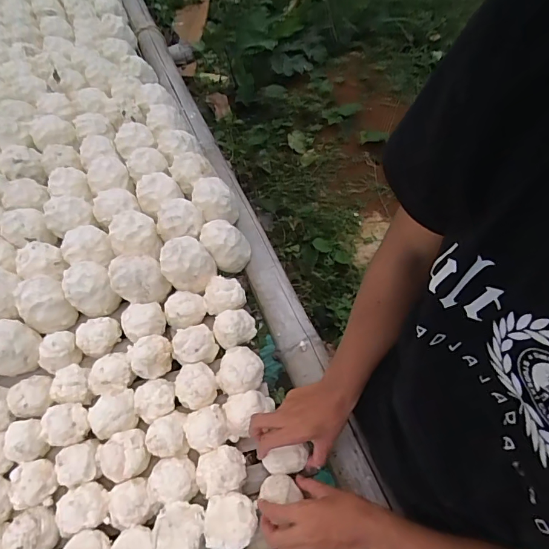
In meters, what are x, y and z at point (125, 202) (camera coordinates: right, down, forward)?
(-0.288, -0.140, 0.793)

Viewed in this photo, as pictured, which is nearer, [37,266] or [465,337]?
[465,337]

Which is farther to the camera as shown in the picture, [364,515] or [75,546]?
[75,546]

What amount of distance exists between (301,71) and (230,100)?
335 mm

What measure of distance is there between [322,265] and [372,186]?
1.255 ft

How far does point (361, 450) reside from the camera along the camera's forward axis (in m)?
0.637

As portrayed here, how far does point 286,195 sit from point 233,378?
1.039 meters

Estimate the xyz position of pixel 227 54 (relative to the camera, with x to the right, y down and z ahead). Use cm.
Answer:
(-24.8, -115.4, 214.7)

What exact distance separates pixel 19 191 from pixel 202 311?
43.5 centimetres

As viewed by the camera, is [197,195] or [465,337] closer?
[465,337]

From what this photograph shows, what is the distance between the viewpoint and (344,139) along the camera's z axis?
5.349ft

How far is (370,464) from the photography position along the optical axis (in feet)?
2.040

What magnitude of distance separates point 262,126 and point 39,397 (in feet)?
4.294

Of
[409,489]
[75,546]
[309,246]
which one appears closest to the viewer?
[409,489]

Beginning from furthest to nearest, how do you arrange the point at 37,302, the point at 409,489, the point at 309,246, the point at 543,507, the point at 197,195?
1. the point at 309,246
2. the point at 197,195
3. the point at 37,302
4. the point at 409,489
5. the point at 543,507

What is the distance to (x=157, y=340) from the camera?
69.9 centimetres

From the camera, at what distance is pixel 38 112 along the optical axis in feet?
3.021

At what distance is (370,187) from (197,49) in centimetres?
118.2

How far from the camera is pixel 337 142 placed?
1.631m

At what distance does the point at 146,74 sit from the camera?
1.010m

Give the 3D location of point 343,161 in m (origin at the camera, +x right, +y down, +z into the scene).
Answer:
(0.271, -0.444, 1.615)

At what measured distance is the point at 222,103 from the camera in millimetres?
1841

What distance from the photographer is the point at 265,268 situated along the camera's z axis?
80.0 cm
